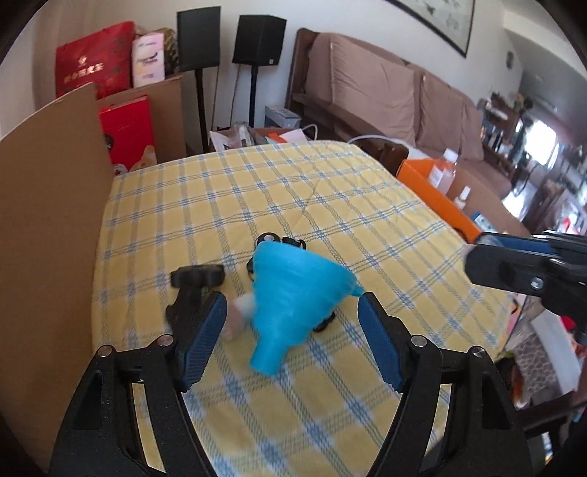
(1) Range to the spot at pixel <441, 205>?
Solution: 30.9 cm from the camera.
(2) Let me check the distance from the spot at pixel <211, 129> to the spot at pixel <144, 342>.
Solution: Around 98.7 cm.
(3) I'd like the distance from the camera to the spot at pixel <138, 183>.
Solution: Roughly 23.7 cm from the viewpoint.
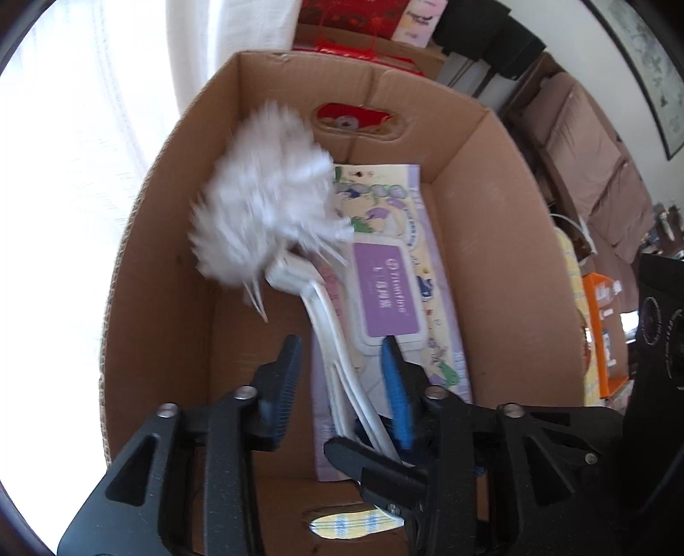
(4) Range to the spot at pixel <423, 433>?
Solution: 6.5 cm from the camera.
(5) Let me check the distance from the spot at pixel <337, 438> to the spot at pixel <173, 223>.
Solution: Around 13.3 cm.
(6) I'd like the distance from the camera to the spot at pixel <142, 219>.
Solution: Roughly 9.1 cm from the viewpoint.
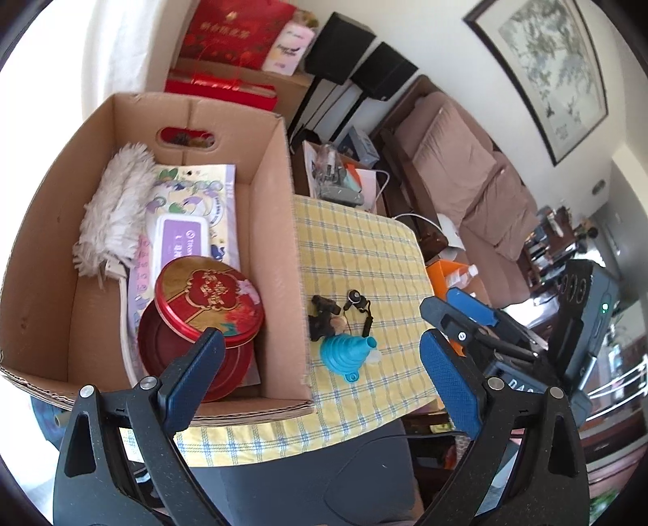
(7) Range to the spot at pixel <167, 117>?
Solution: 24.7 cm from the camera.
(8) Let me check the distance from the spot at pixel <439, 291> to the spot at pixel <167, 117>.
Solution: Around 65.3 cm.
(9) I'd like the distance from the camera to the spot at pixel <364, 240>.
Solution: Roughly 48.5 cm from the viewpoint.
